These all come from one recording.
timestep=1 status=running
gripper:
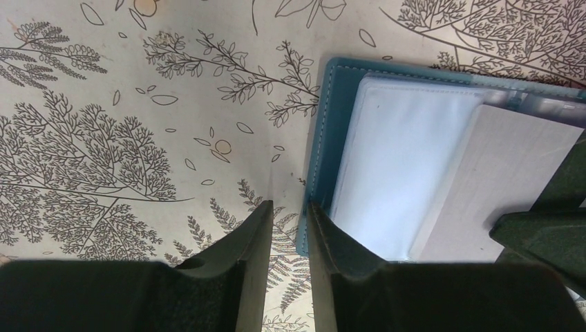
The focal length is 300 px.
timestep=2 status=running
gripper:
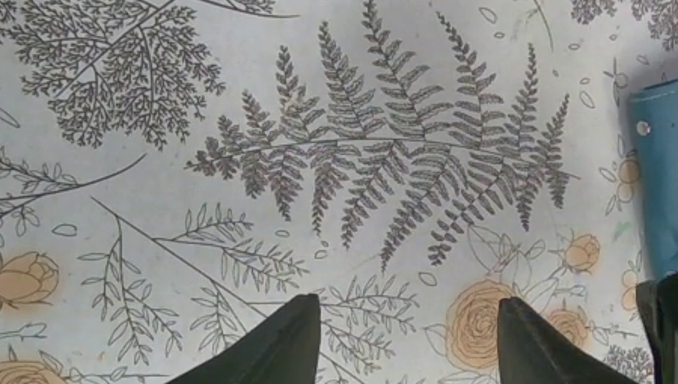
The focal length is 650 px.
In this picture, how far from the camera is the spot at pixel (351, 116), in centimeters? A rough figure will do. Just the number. 25
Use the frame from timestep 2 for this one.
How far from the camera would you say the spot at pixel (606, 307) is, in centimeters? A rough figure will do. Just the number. 29
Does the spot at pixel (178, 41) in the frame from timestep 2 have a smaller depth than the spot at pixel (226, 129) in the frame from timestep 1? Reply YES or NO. NO
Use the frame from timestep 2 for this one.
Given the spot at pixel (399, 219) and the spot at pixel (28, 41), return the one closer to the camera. spot at pixel (28, 41)
